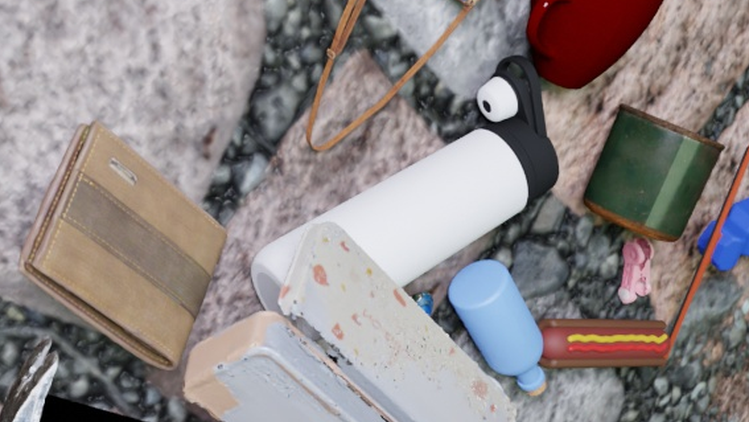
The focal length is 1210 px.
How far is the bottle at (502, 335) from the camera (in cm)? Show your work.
Edges: (465, 266), (540, 392)
True size across the view ≈ 11.2 cm
Size in the image = √((540 − 465)² + (392 − 266)²) = 147 px
Depth = focal length × true size ÷ size in the image = 1210 × 11.2 ÷ 147 = 92.2 cm
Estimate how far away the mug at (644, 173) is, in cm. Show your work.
Edges: (673, 124), (628, 230)
True size across the view ≈ 8.9 cm
Size in the image = √((673 − 628)² + (230 − 124)²) = 115 px
Depth = focal length × true size ÷ size in the image = 1210 × 8.9 ÷ 115 = 93.6 cm
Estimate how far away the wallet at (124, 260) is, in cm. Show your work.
Edges: (48, 189), (205, 299)
True size across the view ≈ 11.0 cm
Size in the image = √((205 − 48)² + (299 − 189)²) = 192 px
Depth = focal length × true size ÷ size in the image = 1210 × 11.0 ÷ 192 = 69.3 cm
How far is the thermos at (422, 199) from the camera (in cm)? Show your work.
Edges: (264, 307), (540, 90)
True size across the view ≈ 23.3 cm
Size in the image = √((540 − 264)² + (307 − 90)²) = 351 px
Depth = focal length × true size ÷ size in the image = 1210 × 23.3 ÷ 351 = 80.3 cm
